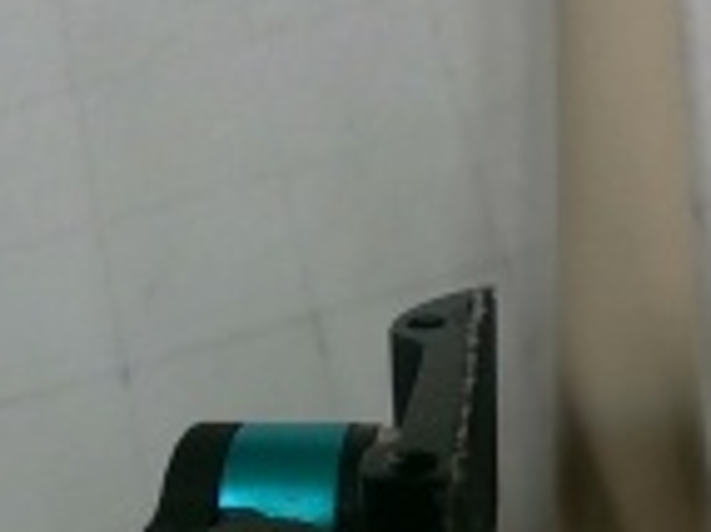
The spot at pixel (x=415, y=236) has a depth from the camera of 5.3 inches.
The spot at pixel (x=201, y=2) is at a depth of 5.9 inches.
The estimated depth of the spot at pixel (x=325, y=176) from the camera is 5.5 inches.
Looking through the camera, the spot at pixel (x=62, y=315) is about 5.6 inches away.
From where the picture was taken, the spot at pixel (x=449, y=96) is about 5.5 inches away.
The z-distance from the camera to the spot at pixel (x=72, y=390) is 5.4 inches.
